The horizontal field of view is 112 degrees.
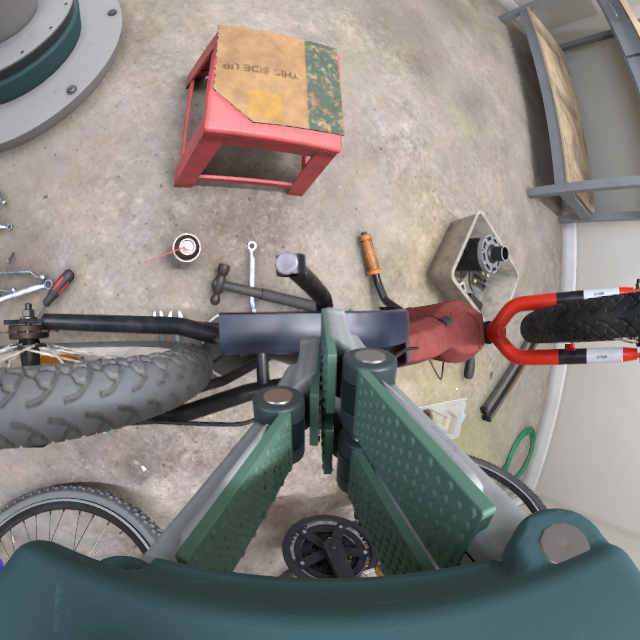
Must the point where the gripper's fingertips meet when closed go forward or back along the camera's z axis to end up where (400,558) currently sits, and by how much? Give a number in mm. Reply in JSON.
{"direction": "back", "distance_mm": 97}

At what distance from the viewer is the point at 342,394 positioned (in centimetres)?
11.8

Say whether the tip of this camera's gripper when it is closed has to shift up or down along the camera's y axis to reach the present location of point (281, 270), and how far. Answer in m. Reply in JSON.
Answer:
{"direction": "up", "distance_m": 0.062}

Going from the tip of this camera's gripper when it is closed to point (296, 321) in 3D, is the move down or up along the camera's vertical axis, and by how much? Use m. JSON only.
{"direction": "up", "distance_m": 0.027}

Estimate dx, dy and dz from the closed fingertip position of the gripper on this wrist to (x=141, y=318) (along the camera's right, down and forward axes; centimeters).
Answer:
(-18.3, -2.9, 12.7)

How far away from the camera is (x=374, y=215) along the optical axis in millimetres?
894

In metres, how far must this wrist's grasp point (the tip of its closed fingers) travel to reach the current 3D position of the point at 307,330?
0.086

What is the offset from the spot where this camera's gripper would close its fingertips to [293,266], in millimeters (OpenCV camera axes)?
(-19, -64, 47)

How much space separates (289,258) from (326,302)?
0.117 metres

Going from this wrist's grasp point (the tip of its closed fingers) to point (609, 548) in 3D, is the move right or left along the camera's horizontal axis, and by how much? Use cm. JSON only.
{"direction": "right", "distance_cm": 4.7}

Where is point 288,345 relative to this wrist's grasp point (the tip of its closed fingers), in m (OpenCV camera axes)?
(-0.026, -0.008, 0.080)

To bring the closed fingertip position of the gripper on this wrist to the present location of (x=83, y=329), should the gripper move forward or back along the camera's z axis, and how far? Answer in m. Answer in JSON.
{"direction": "forward", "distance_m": 0.113}

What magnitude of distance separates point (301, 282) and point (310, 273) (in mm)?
11

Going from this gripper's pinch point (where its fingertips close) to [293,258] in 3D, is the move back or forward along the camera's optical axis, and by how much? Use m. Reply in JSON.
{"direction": "forward", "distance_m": 0.047}

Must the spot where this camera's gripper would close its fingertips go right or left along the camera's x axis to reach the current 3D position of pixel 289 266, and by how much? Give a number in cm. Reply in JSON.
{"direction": "left", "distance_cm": 2.2}

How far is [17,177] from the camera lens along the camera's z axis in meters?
0.446

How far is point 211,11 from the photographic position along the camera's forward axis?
22.92 inches

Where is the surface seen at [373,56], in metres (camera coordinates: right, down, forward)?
(0.180, -0.886, 0.841)

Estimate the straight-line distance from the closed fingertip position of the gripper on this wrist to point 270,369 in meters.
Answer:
0.635
